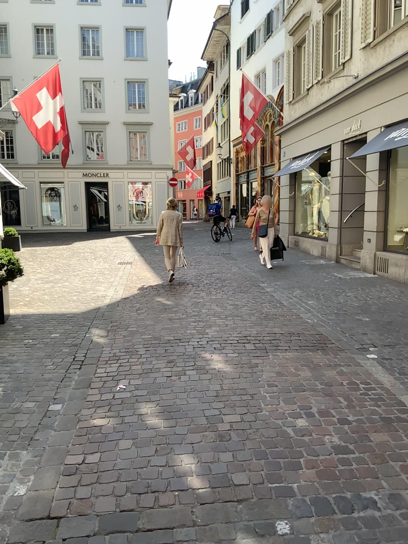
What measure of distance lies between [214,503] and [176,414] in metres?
1.01

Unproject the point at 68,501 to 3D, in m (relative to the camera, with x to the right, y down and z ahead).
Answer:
(-0.72, 1.22, 2.40)

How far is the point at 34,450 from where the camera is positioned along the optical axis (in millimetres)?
2902

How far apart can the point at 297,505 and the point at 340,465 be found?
49cm

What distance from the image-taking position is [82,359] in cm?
450

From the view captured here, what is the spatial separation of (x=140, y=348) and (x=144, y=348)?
0.15ft

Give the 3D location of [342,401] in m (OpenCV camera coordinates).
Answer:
(1.07, 1.02, 3.52)

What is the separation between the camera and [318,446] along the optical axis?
2.87 m

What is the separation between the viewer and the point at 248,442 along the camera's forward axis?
2.92m

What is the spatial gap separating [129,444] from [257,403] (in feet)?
3.40

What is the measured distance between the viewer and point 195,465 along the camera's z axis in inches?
105

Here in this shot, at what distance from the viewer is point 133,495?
2.43 metres

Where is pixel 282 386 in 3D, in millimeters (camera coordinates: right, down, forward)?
(648, 970, 3779)

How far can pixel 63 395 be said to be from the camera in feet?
12.1

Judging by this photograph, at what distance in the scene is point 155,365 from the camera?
4.30 metres

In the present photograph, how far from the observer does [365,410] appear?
338 cm
